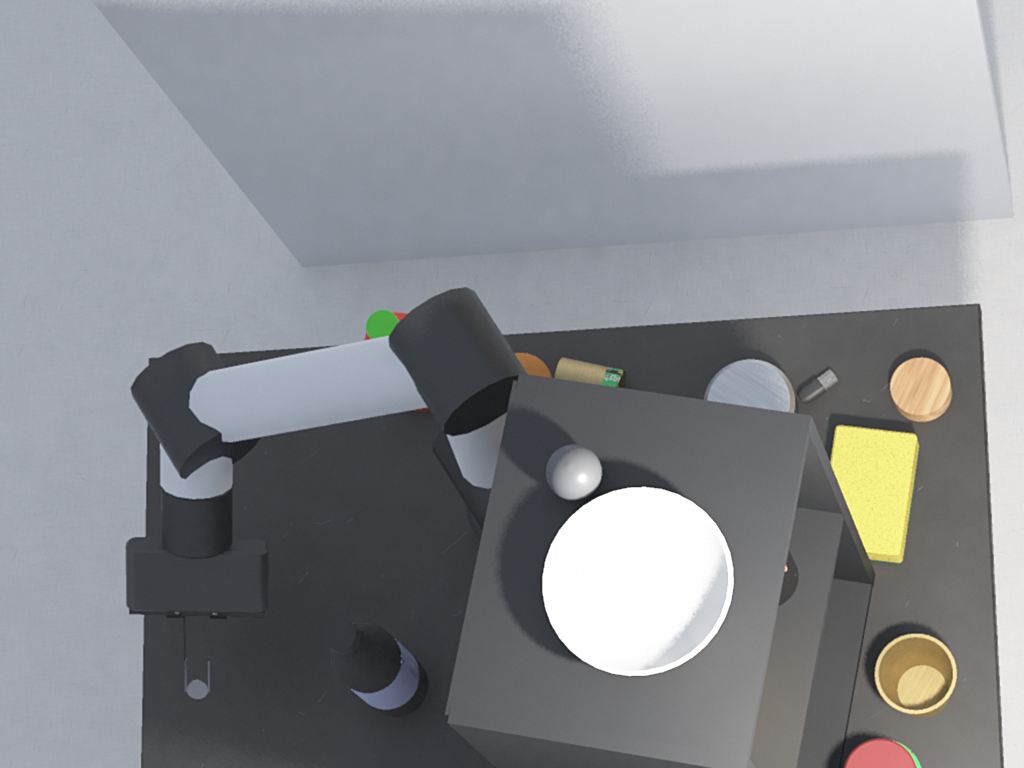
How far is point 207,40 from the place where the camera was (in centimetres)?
351.0

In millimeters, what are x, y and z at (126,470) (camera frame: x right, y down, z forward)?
(-443, 99, 4161)

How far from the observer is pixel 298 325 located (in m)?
4.171

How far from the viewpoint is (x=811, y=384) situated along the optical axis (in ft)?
10.970

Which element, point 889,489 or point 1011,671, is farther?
point 1011,671

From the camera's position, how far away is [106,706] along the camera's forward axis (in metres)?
4.087

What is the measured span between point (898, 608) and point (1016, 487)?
713 millimetres

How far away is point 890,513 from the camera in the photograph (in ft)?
10.723

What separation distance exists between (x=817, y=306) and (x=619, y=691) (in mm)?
1374

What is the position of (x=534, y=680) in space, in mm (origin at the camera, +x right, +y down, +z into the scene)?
(17, 227, 2765)

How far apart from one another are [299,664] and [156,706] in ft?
0.464

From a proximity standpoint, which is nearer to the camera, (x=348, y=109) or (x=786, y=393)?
(x=786, y=393)

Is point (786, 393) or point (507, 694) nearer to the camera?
point (507, 694)

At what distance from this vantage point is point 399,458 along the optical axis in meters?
3.412

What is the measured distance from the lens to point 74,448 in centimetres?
418.1

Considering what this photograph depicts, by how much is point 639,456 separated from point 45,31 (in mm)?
1738

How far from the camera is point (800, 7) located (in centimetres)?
344.5
